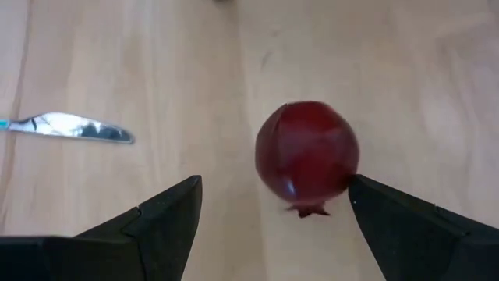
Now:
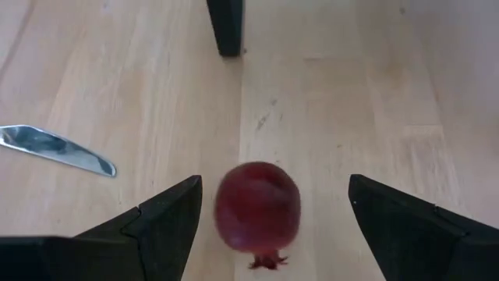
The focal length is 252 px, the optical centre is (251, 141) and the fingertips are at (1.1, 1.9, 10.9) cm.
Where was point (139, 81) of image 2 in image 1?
[137, 48]
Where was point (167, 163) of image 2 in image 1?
[177, 121]
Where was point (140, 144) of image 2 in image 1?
[150, 108]
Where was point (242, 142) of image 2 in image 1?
[247, 84]
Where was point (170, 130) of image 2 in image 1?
[174, 89]
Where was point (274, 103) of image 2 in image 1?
[275, 36]
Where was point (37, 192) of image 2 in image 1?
[72, 168]
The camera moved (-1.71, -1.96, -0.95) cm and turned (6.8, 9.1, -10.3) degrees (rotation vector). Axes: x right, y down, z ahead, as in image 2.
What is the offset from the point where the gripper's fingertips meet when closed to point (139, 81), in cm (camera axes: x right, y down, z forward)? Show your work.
Same point in image 1: (137, 48)
Lens distortion: small
Corrected for the turn = (137, 48) rotated by (-6.8, -9.1, 10.3) degrees = (108, 51)
Disparity in x = 108 − 139 = -31 px
Pixels from centre = 108 − 251 = -143 px
Depth = (focal length × move right − pixels from centre × move ahead) / disparity = (252 × (-1.71) − (-143) × (-0.95)) / (-31) = (-430.92 − 135.85) / (-31) = -566.77 / (-31) = 18.3 cm
Right of the camera = (x − centre x) × depth / focal length = (139 − 251) × 18.3 / 252 = -8.1 cm
Down from the camera = (y − centre y) × depth / focal length = (81 − 141) × 18.3 / 252 = -4.4 cm
From the fingertips = (right, down, depth) − fingertips = (-8.1, -4.4, 18.3) − (1.1, 1.9, 10.9) = (-9.2, -6.3, 7.4) cm
Would the fingertips close on that exact spot? no
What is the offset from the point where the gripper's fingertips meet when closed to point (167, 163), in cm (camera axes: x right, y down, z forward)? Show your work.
Same point in image 1: (177, 121)
Lens distortion: small
Corrected for the turn = (177, 121) rotated by (-6.8, -9.1, 10.3) degrees = (134, 133)
Disparity in x = 134 − 167 = -33 px
Pixels from centre = 134 − 251 = -117 px
Depth = (focal length × move right − pixels from centre × move ahead) / disparity = (252 × (-1.71) − (-117) × (-0.95)) / (-33) = (-430.92 − 111.15) / (-33) = -542.07 / (-33) = 16.4 cm
Right of the camera = (x − centre x) × depth / focal length = (167 − 251) × 16.4 / 252 = -5.5 cm
Down from the camera = (y − centre y) × depth / focal length = (163 − 141) × 16.4 / 252 = 1.4 cm
From the fingertips = (right, down, depth) − fingertips = (-5.5, 1.4, 16.4) − (1.1, 1.9, 10.9) = (-6.6, -0.5, 5.5) cm
Would the fingertips close on that exact spot? no
